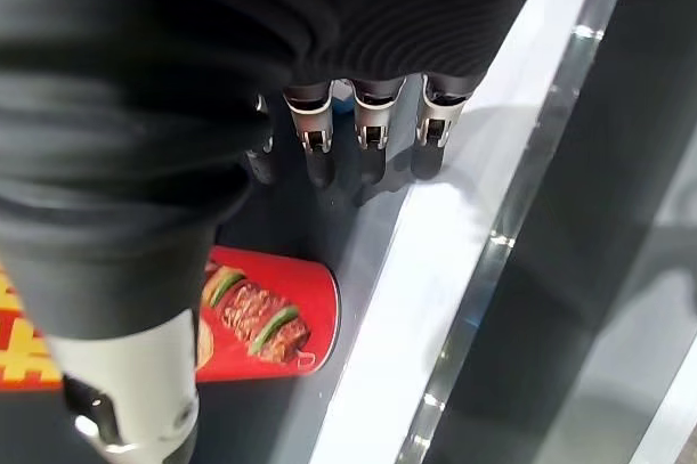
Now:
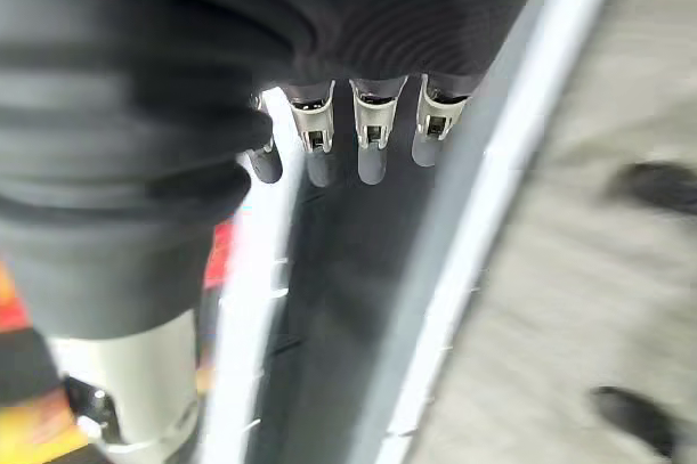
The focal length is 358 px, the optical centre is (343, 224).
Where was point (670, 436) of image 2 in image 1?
out of view
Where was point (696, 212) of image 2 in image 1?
out of view
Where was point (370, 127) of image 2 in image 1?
on the gripper
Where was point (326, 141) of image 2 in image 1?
on the gripper
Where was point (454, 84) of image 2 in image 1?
on the gripper
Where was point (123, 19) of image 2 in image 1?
on the gripper
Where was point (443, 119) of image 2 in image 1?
on the gripper
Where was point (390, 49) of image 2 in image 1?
on the gripper
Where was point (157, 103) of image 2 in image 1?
on the gripper
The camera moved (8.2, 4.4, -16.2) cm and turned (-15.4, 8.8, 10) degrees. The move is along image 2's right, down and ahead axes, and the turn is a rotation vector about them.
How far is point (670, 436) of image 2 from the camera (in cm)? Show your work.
Match in image 1: out of view, so can't triangulate
Depth by eye: about 51.9 cm
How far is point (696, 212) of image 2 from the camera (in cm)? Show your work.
Match in image 1: out of view, so can't triangulate
Depth by eye: about 47.1 cm
